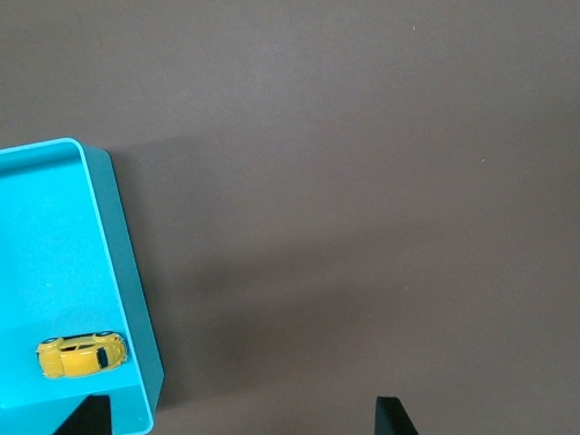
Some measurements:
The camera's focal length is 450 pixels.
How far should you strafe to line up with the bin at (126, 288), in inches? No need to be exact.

left 6

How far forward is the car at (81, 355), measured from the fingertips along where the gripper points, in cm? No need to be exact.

36

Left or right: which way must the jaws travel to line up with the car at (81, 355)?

left

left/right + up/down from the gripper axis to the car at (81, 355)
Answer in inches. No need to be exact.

left 9; down 4

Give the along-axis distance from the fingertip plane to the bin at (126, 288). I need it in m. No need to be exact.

0.32

